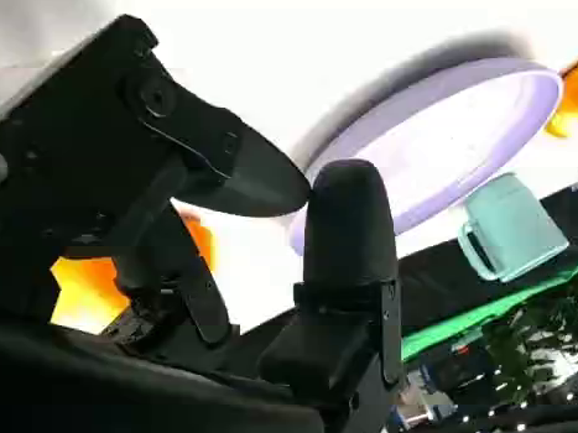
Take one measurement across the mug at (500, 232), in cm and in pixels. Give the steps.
True span ~ 9.2 cm
Endpoints: (466, 256), (542, 205)
Apparent span = sqrt((542 - 466)**2 + (256 - 205)**2) = 92 px
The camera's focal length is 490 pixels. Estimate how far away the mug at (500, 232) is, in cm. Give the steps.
Depth = focal length * true span / apparent span = 490 * 9.2 / 92 = 49.0 cm
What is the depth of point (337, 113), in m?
0.244
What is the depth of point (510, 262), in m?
0.486
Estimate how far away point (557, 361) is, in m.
3.848
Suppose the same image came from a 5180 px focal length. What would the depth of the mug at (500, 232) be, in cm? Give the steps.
Depth = focal length * true span / apparent span = 5180 * 9.2 / 92 = 518.0 cm
